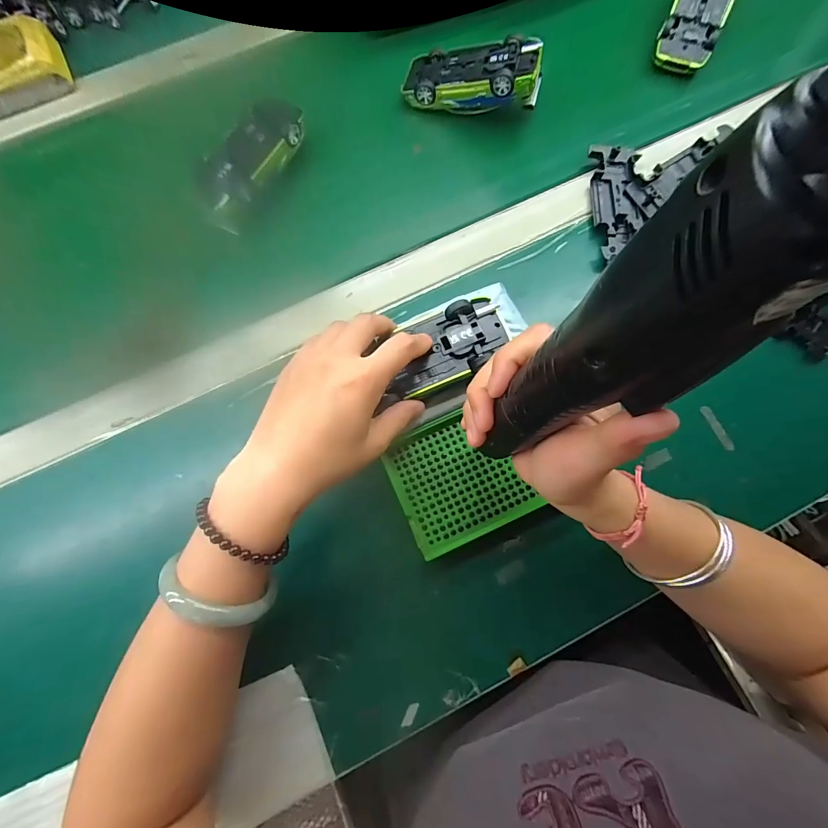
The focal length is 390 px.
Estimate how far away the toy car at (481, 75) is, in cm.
38.0
